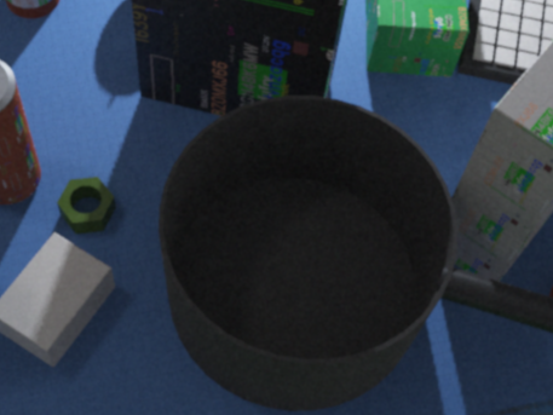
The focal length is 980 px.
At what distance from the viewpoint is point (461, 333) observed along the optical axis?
74.7 cm

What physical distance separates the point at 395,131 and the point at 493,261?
128 millimetres

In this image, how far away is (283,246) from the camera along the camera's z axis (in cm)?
76.6

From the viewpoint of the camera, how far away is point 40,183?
2.564 ft

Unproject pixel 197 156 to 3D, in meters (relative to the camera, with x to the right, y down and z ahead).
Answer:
(-0.056, -0.036, 0.695)

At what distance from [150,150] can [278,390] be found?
0.243m

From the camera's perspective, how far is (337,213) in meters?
0.783

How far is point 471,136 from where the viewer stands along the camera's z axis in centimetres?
83.1

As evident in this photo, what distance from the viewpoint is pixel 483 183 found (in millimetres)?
670

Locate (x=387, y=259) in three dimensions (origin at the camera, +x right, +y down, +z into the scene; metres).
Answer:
(0.087, 0.041, 0.767)

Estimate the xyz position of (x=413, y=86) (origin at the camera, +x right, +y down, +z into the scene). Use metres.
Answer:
(0.119, -0.105, 0.850)

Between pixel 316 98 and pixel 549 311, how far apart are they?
21.6 centimetres

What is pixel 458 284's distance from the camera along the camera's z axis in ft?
2.096

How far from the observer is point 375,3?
82.0 cm

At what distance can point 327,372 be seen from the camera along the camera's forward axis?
2.050 feet
